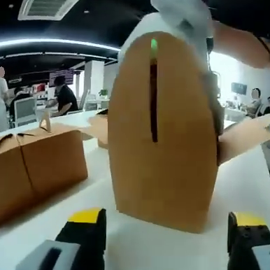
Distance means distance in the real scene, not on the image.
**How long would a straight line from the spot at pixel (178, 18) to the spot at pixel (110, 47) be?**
4.919 m.

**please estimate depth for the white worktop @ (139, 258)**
0.094 m.

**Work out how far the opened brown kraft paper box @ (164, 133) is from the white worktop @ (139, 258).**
0.108 m.

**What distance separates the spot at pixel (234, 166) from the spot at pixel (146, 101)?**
0.246 m.

